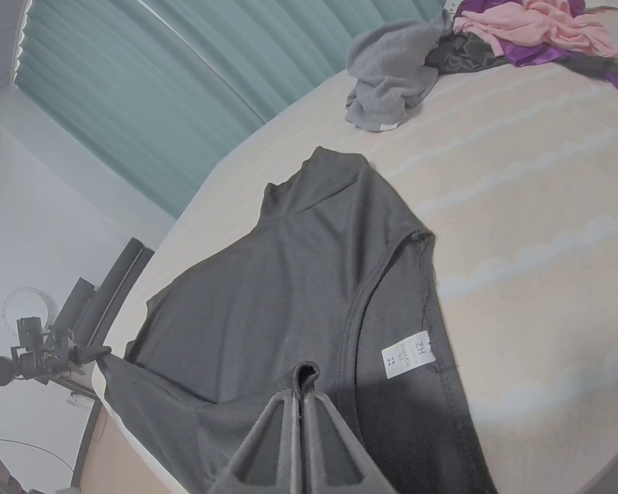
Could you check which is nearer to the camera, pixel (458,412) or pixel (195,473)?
Pixel (458,412).
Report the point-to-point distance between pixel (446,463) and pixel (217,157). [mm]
2174 mm.
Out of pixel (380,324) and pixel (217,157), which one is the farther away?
Pixel (217,157).
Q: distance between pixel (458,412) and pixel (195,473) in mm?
207 mm.
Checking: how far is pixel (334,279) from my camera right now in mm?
202 mm.
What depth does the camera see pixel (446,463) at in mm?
77 mm.
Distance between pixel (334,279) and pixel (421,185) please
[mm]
122 mm.
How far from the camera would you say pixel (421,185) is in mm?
213 mm.
